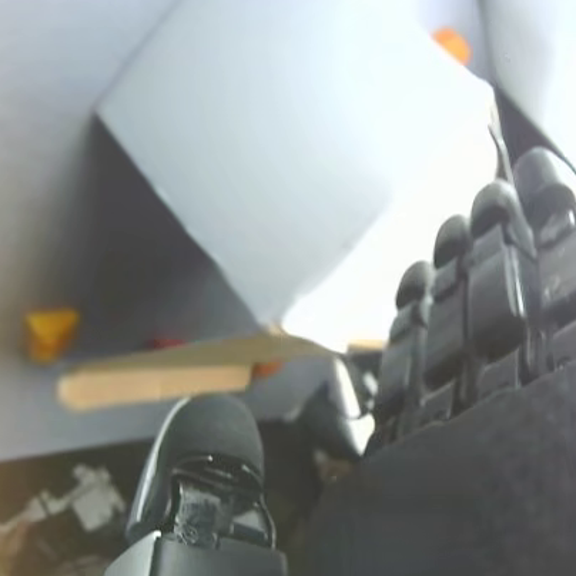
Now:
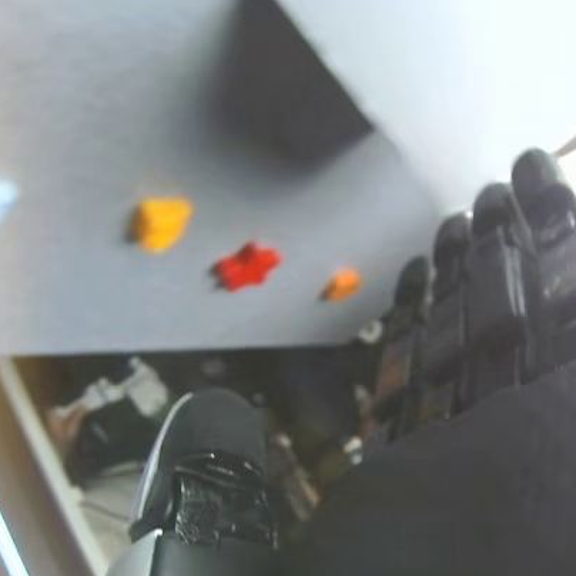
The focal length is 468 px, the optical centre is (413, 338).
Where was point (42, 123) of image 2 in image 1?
out of view
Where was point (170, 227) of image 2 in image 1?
[57, 335]
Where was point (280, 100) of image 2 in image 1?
[151, 213]
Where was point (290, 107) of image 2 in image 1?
[163, 217]
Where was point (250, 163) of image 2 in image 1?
[134, 268]
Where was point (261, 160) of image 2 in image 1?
[145, 264]
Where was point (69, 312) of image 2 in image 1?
out of view
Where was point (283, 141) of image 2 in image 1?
[164, 245]
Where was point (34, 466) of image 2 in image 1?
out of view
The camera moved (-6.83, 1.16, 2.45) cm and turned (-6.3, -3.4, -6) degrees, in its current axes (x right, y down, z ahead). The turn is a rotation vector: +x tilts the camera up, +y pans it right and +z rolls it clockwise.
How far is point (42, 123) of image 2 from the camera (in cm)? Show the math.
Match in image 1: out of view, so can't triangulate
Depth by eye ~ 23.3 cm
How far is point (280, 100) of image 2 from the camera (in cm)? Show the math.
Match in image 1: (151, 213)
Lens distortion: small
Corrected for the turn = (151, 213) rotated by (6.3, 3.4, 6) degrees = (194, 135)
Disparity in x = 194 - 280 = -86 px
Pixels from centre = 194 - 413 = -219 px
Depth = (focal length * move right - pixels from centre * move ahead) / disparity = (468 * (-6.83) - (-219) * 2.45) / (-86) = (-3196.44 - (-536.55)) / (-86) = -2659.89 / (-86) = 30.9 cm
